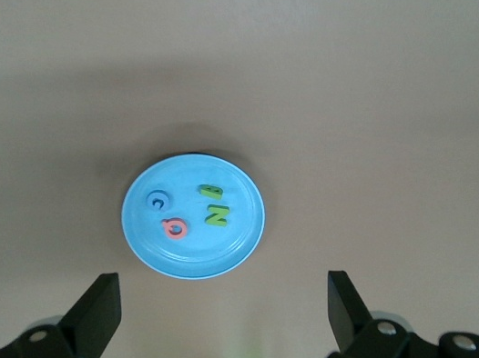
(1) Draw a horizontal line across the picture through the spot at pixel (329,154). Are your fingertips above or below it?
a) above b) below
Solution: b
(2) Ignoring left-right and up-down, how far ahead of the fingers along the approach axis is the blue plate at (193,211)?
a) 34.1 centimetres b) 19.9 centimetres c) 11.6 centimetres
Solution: a
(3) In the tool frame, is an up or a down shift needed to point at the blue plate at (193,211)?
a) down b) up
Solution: a
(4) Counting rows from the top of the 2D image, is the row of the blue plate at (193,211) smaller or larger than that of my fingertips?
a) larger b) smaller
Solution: b
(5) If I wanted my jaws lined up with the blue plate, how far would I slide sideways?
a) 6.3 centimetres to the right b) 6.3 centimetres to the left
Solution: b
